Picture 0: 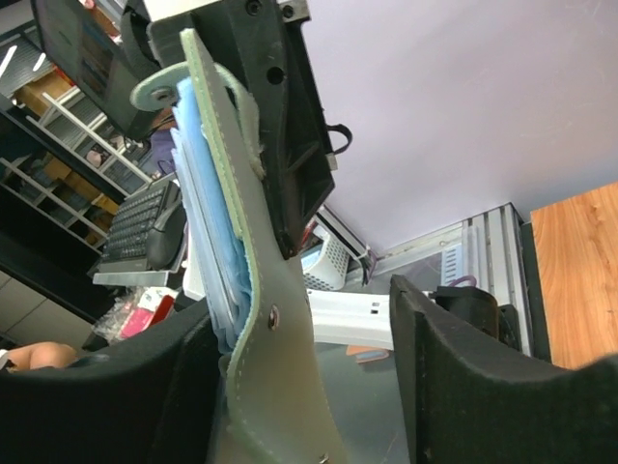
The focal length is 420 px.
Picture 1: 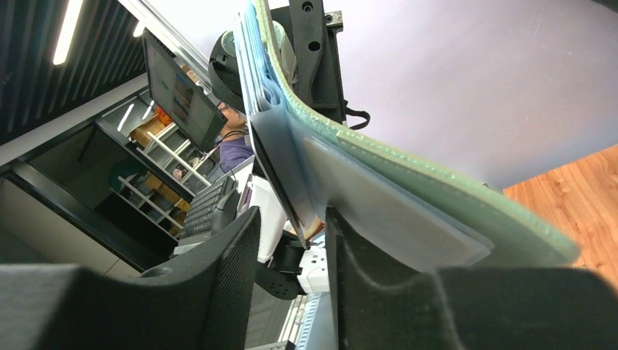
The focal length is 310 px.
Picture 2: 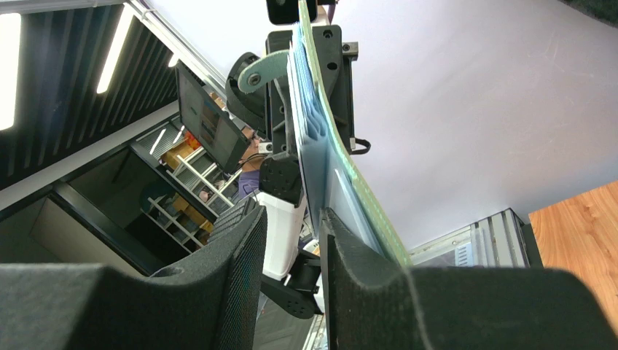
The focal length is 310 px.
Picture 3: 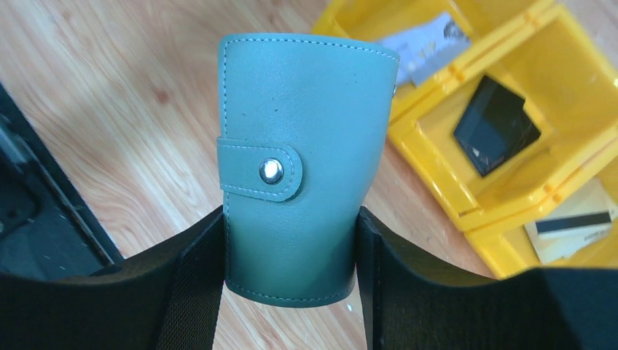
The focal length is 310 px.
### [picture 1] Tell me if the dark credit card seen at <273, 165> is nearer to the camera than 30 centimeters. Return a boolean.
True

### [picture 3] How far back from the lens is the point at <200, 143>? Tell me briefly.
I'd estimate 30.8 centimeters.

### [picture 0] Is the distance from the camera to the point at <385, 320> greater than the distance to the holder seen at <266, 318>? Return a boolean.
True

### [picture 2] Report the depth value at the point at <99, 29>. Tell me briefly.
279.6 centimeters or so.

